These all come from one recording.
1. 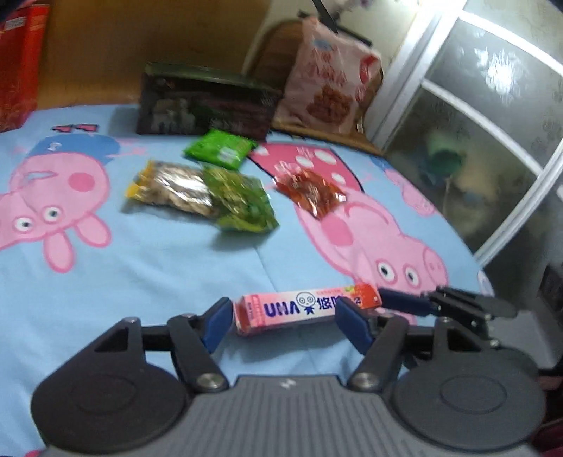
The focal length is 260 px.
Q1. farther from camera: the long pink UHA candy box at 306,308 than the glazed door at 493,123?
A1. no

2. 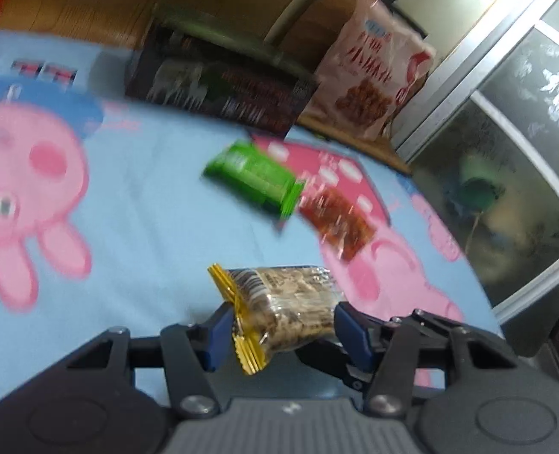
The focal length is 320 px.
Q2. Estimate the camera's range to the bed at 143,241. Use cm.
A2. 17.7 cm

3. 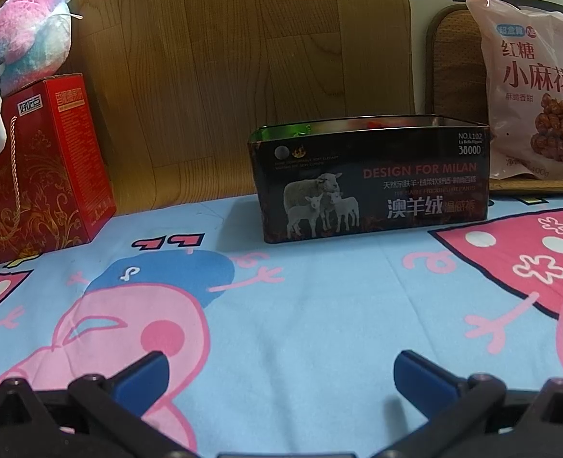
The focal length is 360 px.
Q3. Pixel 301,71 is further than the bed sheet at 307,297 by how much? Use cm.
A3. 18.5 cm

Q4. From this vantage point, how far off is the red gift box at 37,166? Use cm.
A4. 32.4 cm

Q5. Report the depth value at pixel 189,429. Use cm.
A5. 13.7 cm

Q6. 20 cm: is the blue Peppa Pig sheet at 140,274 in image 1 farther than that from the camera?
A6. no

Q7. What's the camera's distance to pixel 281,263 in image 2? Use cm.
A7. 23.2 cm

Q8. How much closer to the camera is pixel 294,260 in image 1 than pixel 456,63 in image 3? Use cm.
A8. 16.1 cm

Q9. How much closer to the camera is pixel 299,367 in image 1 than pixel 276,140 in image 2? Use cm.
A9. 20.9 cm

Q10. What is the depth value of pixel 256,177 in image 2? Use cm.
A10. 25.3 cm

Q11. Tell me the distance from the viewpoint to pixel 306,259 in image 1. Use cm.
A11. 23.2 cm

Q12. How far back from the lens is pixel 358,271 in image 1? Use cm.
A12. 24.9 cm

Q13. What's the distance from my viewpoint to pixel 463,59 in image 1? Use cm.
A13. 43.8 cm

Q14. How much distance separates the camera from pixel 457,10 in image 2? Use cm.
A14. 48.4 cm

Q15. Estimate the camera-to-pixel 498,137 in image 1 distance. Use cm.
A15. 43.3 cm

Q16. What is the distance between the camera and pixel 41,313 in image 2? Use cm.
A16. 11.5 cm

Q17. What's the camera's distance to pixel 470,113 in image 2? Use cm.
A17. 60.3 cm

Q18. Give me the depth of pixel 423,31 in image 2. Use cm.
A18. 51.7 cm

